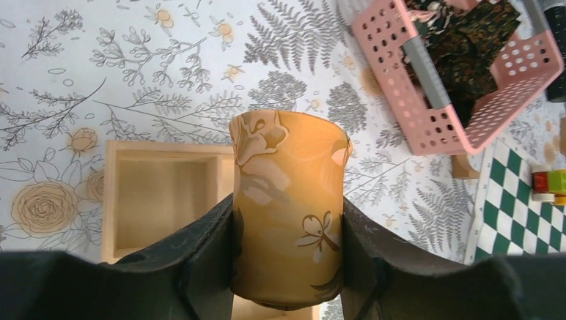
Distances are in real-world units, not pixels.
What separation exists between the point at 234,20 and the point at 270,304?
29.7cm

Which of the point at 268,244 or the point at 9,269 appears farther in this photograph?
the point at 268,244

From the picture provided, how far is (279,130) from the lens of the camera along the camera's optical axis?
10.7cm

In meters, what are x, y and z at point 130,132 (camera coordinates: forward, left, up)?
(0.268, 0.129, 0.024)

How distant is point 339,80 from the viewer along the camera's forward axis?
0.374 metres

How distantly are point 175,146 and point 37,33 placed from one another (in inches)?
5.52

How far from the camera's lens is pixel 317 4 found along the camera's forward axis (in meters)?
0.376

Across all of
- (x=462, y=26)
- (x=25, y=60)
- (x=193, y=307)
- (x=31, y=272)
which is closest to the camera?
(x=31, y=272)

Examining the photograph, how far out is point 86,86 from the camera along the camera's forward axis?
0.259 m

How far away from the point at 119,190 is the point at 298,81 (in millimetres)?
207

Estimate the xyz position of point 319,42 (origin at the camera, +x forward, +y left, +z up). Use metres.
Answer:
(0.369, -0.043, 0.139)

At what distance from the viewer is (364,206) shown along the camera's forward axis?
365 mm

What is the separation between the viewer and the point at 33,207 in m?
0.233

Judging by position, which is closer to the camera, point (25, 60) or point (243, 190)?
point (243, 190)

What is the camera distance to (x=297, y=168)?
10.6 centimetres

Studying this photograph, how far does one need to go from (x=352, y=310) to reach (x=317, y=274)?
17 mm

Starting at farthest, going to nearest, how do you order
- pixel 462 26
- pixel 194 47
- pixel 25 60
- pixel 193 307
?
pixel 462 26 > pixel 194 47 > pixel 25 60 > pixel 193 307

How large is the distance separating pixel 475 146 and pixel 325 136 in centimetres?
31.2

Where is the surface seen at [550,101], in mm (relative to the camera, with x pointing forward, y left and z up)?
(596, -524, 115)

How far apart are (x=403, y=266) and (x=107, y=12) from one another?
1.022 ft

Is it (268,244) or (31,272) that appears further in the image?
(268,244)

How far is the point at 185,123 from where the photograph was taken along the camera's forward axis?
28.9 centimetres

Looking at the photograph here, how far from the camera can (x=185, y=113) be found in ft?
0.952
